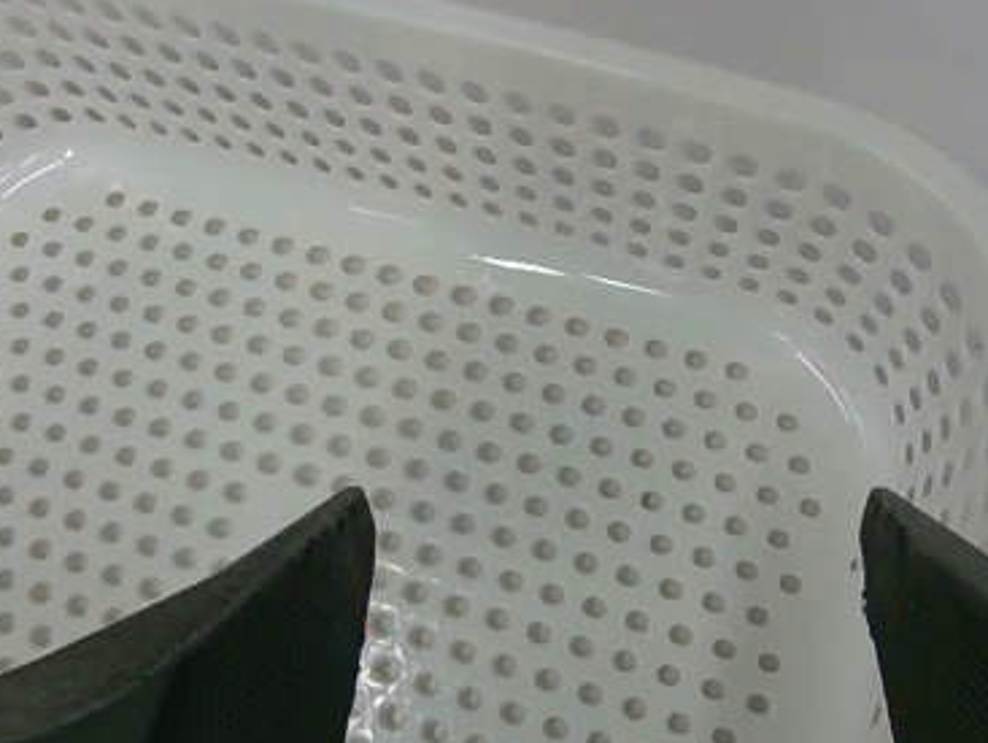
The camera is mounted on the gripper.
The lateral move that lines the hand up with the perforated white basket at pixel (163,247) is 139 millimetres to the left.
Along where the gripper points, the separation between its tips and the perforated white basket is 158 millimetres.
